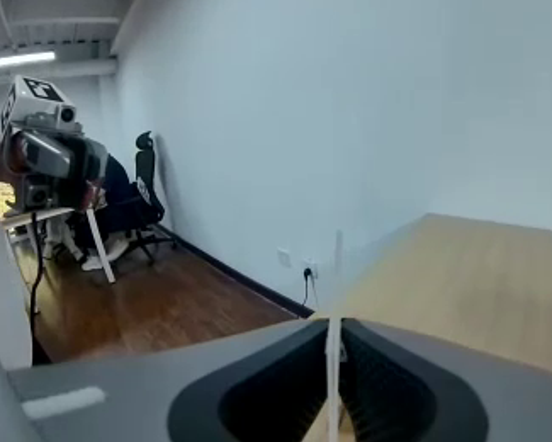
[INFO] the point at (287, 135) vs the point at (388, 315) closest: The point at (388, 315)
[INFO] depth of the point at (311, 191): 109.9 centimetres
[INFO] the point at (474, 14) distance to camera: 40.1 centimetres
